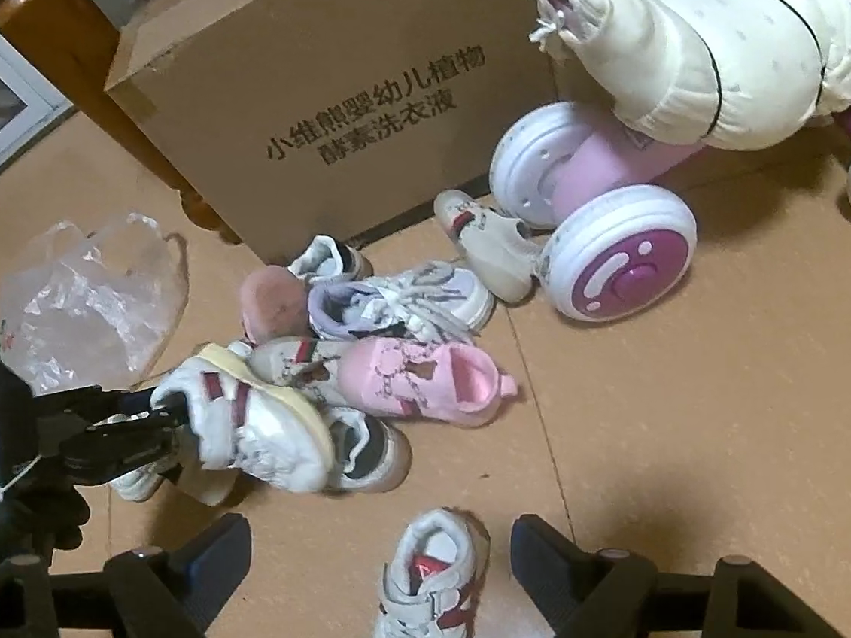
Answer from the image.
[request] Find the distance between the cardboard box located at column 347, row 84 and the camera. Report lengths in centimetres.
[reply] 42.2
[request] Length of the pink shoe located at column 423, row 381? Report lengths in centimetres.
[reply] 15.0
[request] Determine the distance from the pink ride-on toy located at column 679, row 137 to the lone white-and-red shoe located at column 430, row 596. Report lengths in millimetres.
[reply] 351
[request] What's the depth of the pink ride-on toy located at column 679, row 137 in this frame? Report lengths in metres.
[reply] 0.286
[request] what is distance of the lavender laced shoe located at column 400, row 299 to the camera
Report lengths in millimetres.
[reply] 471
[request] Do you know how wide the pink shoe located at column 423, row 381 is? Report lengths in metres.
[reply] 0.059
